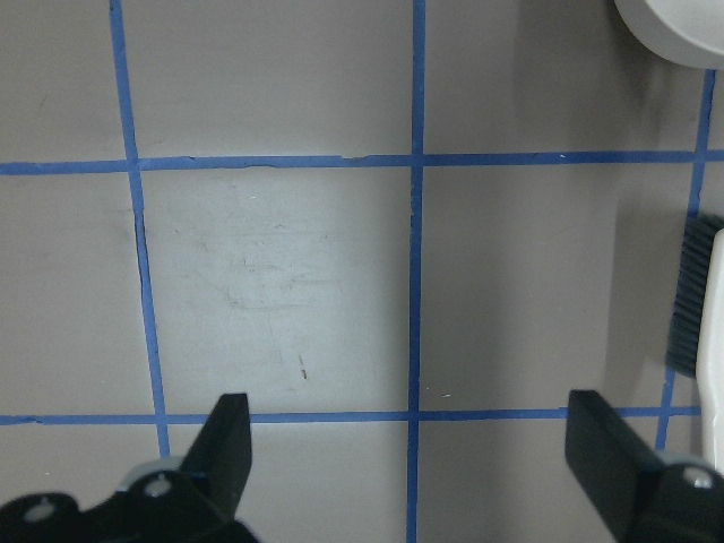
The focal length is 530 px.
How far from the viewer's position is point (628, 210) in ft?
1.503

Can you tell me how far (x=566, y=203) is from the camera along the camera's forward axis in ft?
1.497

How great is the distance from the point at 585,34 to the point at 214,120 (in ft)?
1.017

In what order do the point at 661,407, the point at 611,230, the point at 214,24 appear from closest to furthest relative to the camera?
the point at 214,24 < the point at 611,230 < the point at 661,407

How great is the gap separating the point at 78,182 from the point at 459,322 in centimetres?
35.3

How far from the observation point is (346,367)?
1.608ft

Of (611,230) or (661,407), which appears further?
(661,407)

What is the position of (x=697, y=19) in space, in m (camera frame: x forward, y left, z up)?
(0.422, -0.261, 0.201)

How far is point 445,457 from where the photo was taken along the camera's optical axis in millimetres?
513

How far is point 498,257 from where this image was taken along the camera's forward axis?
467 mm

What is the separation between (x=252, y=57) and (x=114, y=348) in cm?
28.7

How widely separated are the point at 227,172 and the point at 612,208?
331 millimetres

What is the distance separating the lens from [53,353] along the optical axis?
1.591 feet

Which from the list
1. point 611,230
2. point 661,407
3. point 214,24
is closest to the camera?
point 214,24

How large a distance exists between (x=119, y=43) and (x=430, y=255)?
0.308 m

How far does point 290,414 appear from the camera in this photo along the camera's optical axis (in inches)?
19.74

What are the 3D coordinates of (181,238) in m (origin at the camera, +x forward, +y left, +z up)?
(0.461, 0.165, 0.028)

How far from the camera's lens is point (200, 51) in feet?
1.398

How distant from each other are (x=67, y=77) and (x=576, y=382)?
51.6 cm

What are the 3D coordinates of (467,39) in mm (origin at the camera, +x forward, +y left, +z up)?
(425, -77, 186)

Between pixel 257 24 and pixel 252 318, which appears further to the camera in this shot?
pixel 252 318

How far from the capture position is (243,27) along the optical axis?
1.385 feet
